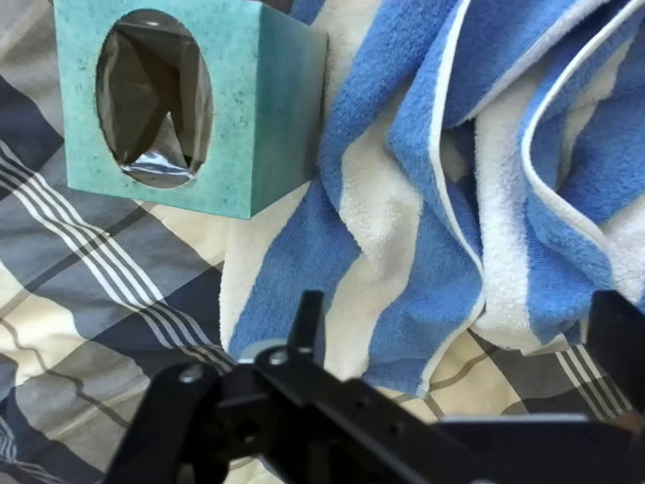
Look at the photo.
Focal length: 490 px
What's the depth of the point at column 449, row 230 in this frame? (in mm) The camera is 324mm from the point at column 449, row 230.
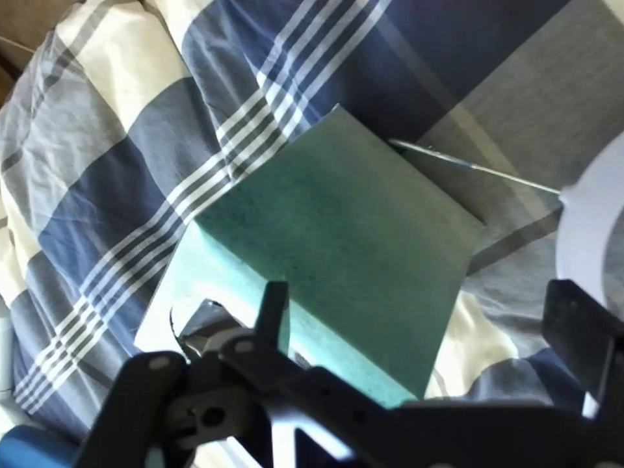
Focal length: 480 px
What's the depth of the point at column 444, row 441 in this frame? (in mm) The camera is 83mm from the point at column 444, row 441.
